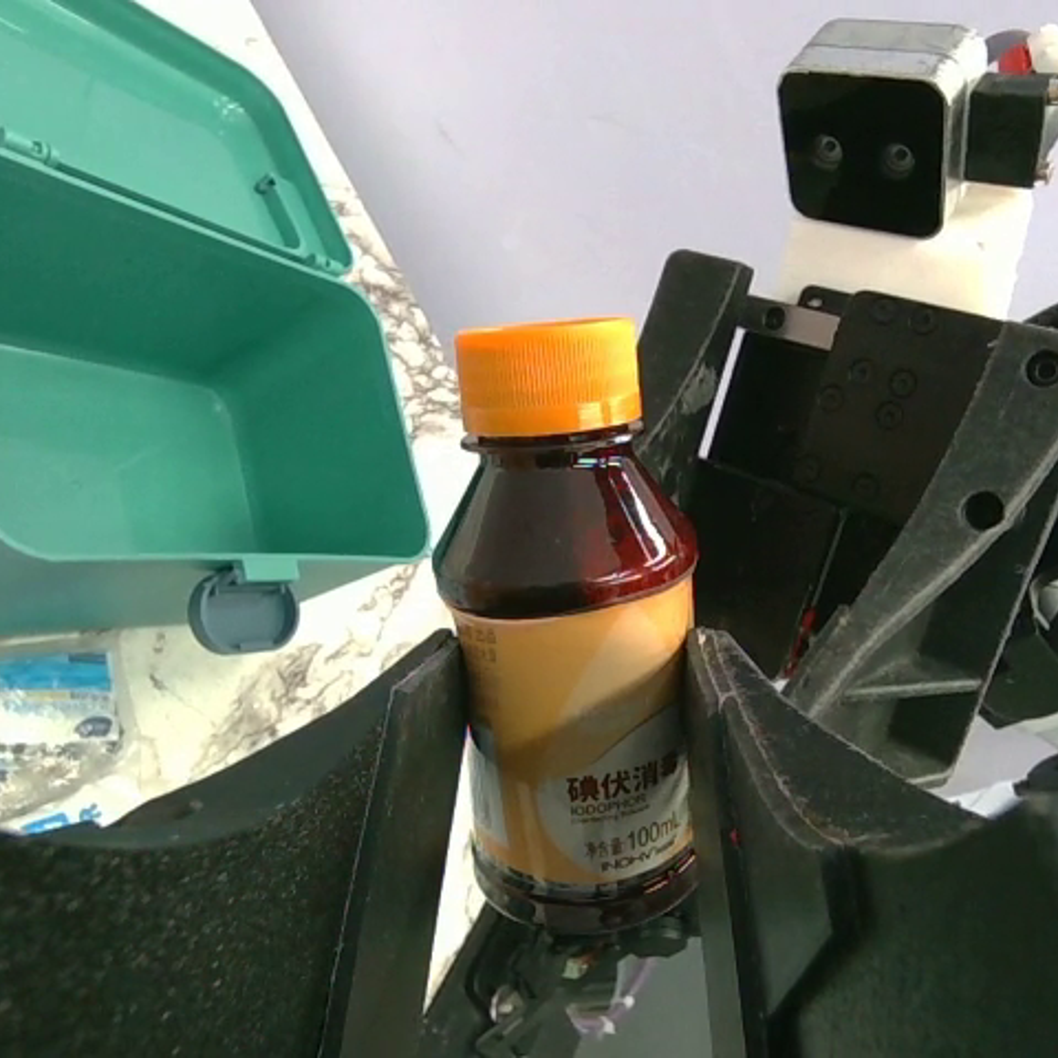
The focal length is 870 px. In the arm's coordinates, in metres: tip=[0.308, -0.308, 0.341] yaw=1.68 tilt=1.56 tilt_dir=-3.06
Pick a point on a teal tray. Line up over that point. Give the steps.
Teal tray: pixel (155, 435)
Going straight down, the gripper lands at: (574, 647)
Gap right in the picture: about 0.039 m, after correcting for the viewing angle (in raw pixels, the point is left of the landing spot)
Gap up in the picture: about 0.260 m
Picture right, in the arm's axes = (cos(yaw), sin(yaw)) = (cos(1.68), sin(1.68)) = (-0.109, 0.994)
Picture up, in the arm's axes = (-sin(yaw), cos(yaw)) = (-0.994, -0.109)
Move = gap right * picture right + gap up * picture up = 0.039 * (-0.109, 0.994) + 0.260 * (-0.994, -0.109) = (-0.263, 0.010) m
New position = tip + move = (0.308, -0.308) + (-0.263, 0.010) = (0.045, -0.298) m
Length of the move = sqrt((-0.263)^2 + 0.010^2) = 0.263 m
Lined up to begin with (within 0.02 m)? 0.263 >= 0.02, so no
